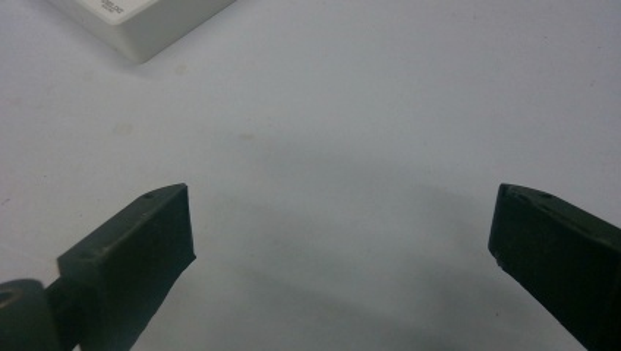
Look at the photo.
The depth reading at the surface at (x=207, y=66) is 6.6 inches.
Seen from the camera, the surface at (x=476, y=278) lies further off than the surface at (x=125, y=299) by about 2.0 inches.
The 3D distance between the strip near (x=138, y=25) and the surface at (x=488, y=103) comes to 6.8 inches.
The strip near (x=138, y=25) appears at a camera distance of 6.1 inches.
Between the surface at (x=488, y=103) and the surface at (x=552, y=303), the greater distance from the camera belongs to the surface at (x=488, y=103).
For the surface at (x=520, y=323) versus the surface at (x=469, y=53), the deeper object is the surface at (x=469, y=53).
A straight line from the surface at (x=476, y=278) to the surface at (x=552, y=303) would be 1.7 inches long.
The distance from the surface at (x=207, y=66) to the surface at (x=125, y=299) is 5.2 inches.
